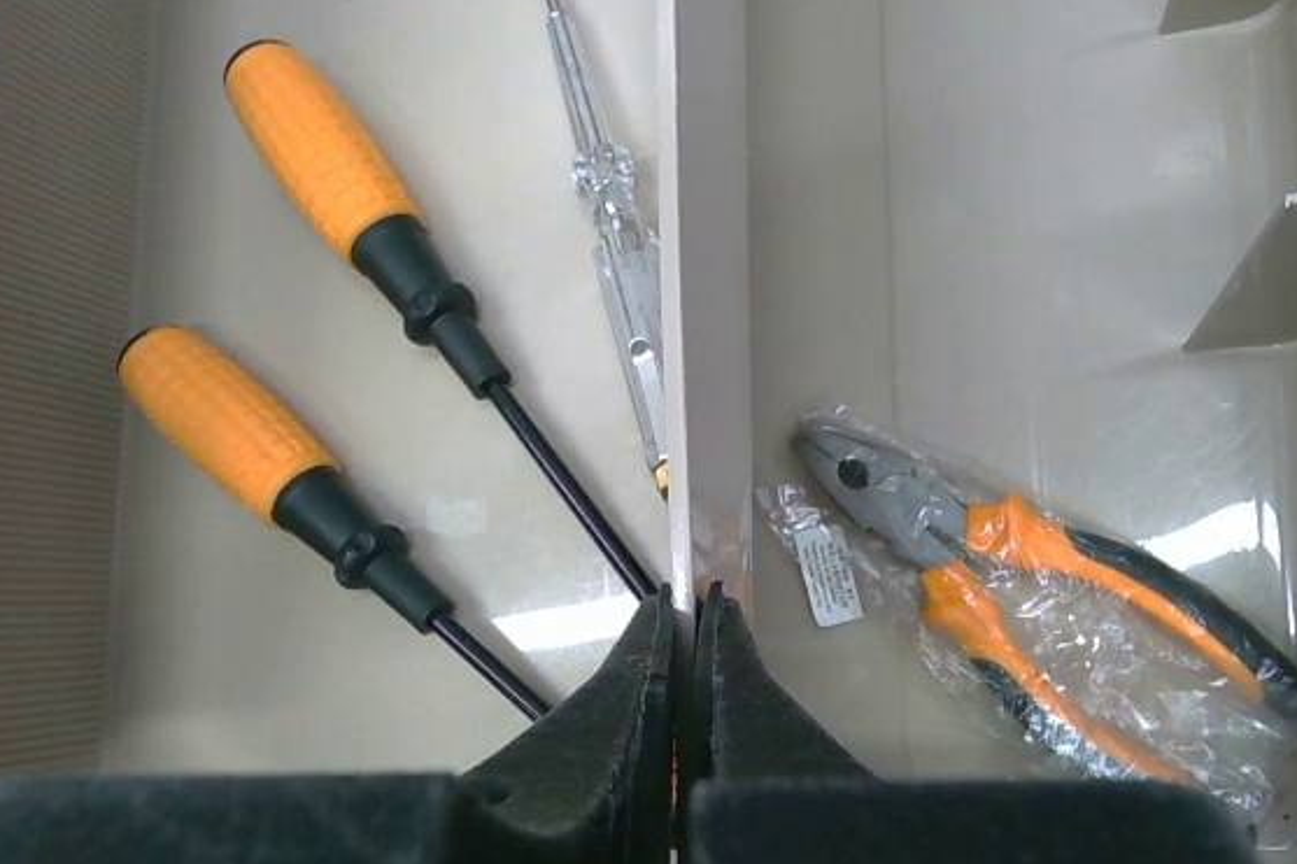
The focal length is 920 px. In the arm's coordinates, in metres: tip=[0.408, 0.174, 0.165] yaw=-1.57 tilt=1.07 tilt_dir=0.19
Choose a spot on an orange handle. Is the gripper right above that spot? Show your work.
Orange handle: pixel (224, 420)
Where the gripper would land: (846, 634)
Offset right in the picture ≈ -0.114 m
Offset up in the picture ≈ 0.047 m
Picture right, in the arm's axes = (cos(yaw), sin(yaw)) = (cos(-1.57), sin(-1.57)) = (0.001, -1.000)
Picture up, in the arm's axes = (-sin(yaw), cos(yaw)) = (1.000, 0.001)
Move = offset right × picture right + offset up × picture up = -0.114 × (0.001, -1.000) + 0.047 × (1.000, 0.001) = (0.047, 0.114) m
Target = tip + move = (0.408, 0.174) + (0.047, 0.114) = (0.455, 0.288) m
Distance to move = √(0.047² + 0.114²) = 0.123 m
Lined up (within 0.02 m)? 0.123 ≥ 0.02, so no
